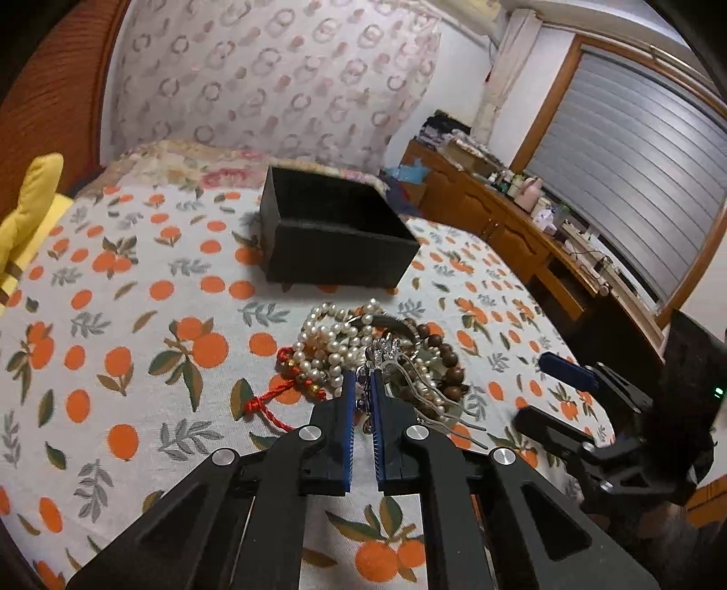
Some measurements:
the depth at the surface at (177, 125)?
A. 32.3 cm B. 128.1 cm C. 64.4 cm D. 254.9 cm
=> B
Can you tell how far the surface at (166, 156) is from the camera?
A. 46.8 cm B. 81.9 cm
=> B
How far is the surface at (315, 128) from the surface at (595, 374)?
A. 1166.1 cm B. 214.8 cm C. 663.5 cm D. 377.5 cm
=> B
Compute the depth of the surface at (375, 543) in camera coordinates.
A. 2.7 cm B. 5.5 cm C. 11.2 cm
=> C
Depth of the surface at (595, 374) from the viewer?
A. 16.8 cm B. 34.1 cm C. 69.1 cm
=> A
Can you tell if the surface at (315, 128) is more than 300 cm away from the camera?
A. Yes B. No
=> B
